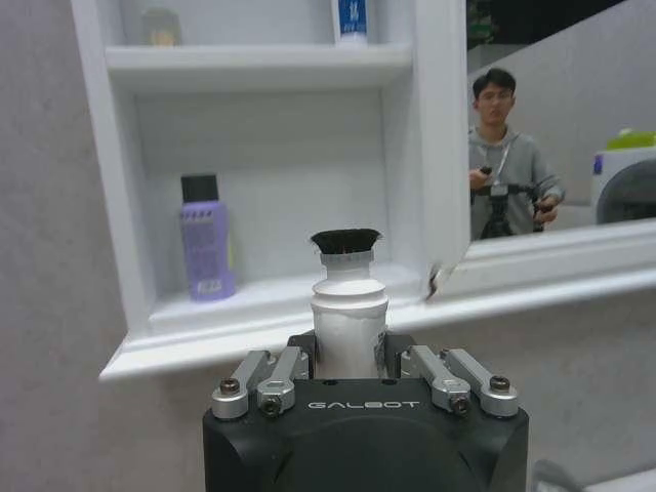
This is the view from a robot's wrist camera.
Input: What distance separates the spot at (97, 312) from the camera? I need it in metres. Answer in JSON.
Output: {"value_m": 0.415}
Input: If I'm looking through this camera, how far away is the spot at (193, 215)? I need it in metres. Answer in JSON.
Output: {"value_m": 0.366}
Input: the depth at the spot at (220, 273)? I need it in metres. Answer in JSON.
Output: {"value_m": 0.383}
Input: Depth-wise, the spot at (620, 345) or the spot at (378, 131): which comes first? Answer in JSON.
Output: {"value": "spot at (378, 131)"}
